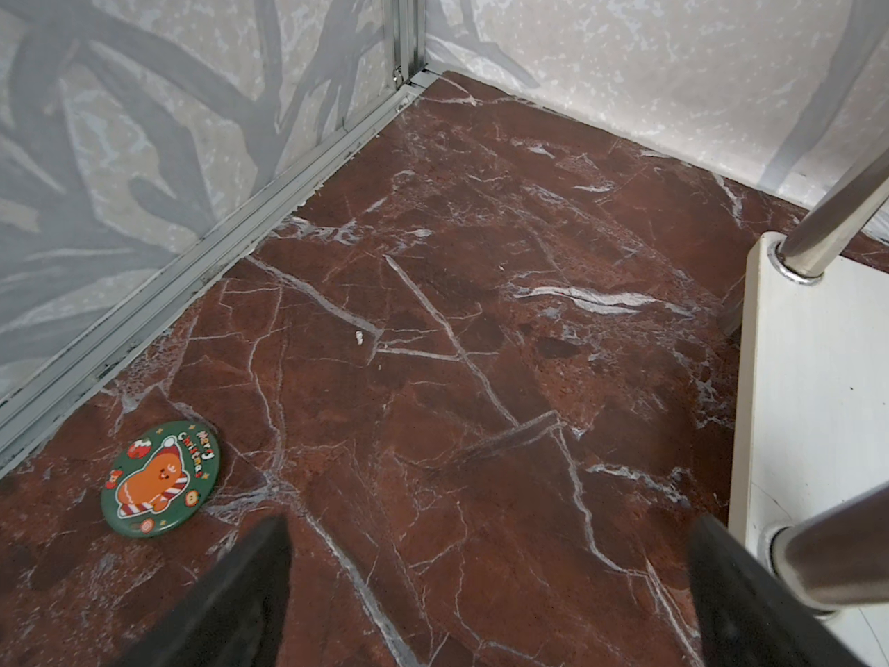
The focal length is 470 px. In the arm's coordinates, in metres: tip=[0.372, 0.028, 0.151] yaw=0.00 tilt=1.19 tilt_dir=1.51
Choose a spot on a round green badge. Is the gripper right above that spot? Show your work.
Round green badge: pixel (164, 471)
Going straight down, the gripper lands at: (444, 640)
Offset right in the picture ≈ -0.135 m
Offset up in the picture ≈ 0.060 m
Picture right, in the arm's axes = (cos(yaw), sin(yaw)) = (cos(0.00), sin(0.00)) = (1.000, 0.000)
Picture up, in the arm's axes = (-sin(yaw), cos(yaw)) = (0.000, 1.000)
Move = offset right · picture right + offset up · picture up = -0.135 · (1.000, 0.000) + 0.060 · (0.000, 1.000) = (-0.135, 0.060) m
Goal = tip + move = (0.372, 0.028) + (-0.135, 0.060) = (0.237, 0.088) m
Distance to move = √((-0.135)² + 0.060²) = 0.148 m
Lined up (within 0.02 m)? 0.148 ≥ 0.02, so no
